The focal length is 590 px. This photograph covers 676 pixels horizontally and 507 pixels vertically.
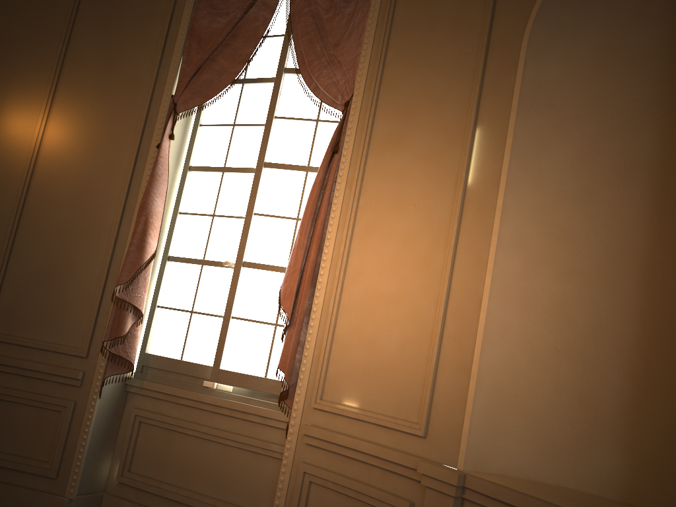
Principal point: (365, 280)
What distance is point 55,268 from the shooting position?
3649mm

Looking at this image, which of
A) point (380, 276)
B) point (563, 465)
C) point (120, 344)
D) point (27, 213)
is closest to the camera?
point (563, 465)

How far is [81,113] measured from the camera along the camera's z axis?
3.80 m

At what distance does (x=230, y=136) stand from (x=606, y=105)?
2.34m

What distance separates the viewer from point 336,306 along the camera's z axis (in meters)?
2.93

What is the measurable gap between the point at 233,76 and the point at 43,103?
1.27 m

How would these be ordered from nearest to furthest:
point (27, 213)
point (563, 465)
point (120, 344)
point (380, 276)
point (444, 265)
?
point (563, 465) < point (444, 265) < point (380, 276) < point (120, 344) < point (27, 213)

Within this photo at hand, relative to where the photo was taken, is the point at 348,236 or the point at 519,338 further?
the point at 348,236

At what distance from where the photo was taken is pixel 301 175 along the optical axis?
349 centimetres

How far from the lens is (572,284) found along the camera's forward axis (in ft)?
7.92

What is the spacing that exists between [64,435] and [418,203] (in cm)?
248

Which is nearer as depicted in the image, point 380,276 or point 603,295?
point 603,295

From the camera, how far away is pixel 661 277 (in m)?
2.24

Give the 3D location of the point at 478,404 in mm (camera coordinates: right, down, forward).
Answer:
(442, 484, 2287)

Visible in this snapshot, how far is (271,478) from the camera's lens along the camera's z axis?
3222mm

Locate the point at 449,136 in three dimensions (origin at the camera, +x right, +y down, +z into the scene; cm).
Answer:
(39, -67, 272)

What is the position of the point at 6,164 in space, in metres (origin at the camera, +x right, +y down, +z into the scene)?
(-2.29, -0.74, 3.74)

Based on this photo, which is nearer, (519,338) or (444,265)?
(519,338)

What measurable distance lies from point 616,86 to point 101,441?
3.42m

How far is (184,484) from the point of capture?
3429 millimetres

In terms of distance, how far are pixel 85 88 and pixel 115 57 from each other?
279 mm

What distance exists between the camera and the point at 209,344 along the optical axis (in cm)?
357

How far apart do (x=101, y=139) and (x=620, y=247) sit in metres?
3.16
